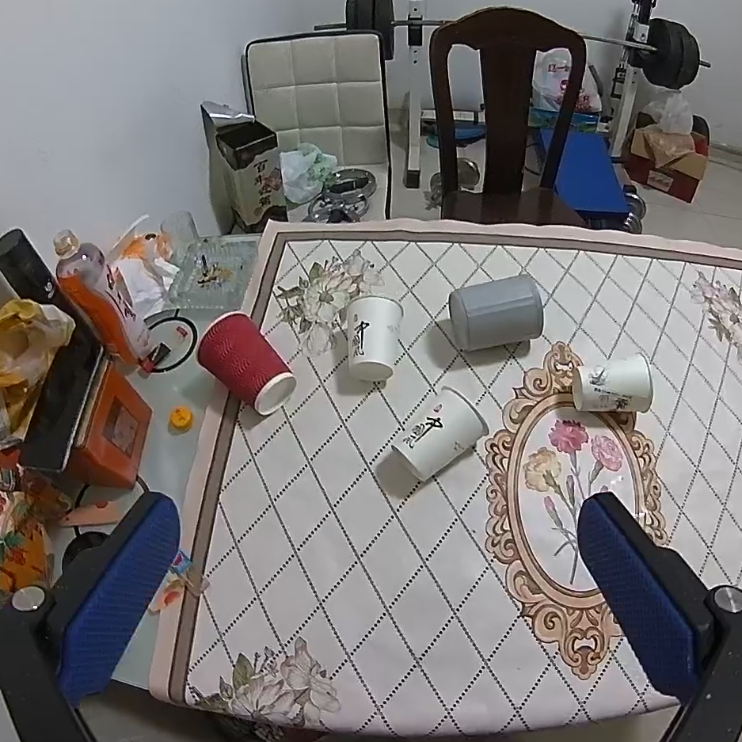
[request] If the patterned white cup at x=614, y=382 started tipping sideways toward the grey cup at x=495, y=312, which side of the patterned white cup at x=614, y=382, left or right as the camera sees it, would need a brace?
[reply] Left.
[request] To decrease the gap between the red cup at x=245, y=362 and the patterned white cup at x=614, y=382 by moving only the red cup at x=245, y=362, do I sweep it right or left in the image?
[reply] Right.
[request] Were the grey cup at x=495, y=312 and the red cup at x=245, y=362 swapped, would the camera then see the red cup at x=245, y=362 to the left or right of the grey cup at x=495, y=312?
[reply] Right.
